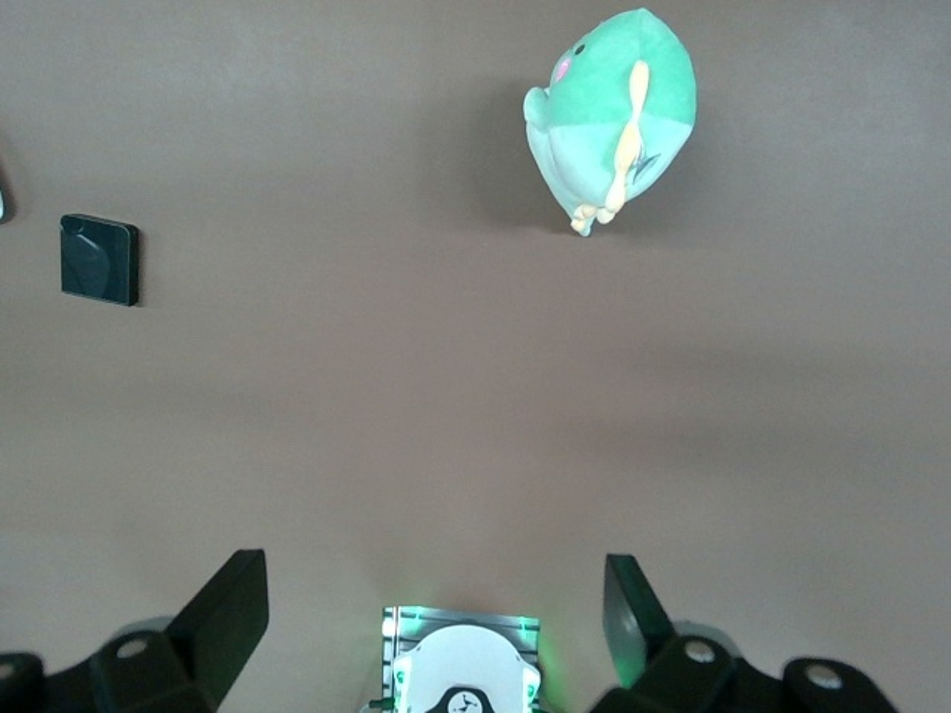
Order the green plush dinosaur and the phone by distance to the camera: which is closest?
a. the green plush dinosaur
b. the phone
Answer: a. the green plush dinosaur
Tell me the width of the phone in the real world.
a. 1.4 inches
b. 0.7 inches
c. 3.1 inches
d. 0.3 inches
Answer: c. 3.1 inches
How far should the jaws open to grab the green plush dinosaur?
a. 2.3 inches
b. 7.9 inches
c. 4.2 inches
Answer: c. 4.2 inches
